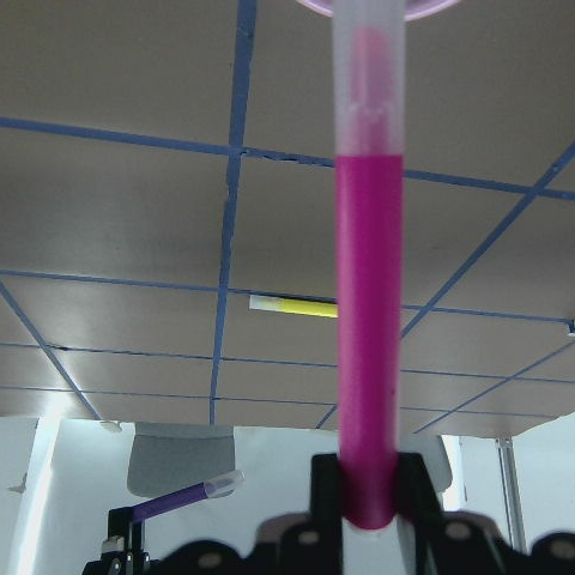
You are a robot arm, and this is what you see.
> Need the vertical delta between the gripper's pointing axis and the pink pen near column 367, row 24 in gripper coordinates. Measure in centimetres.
11.5 up
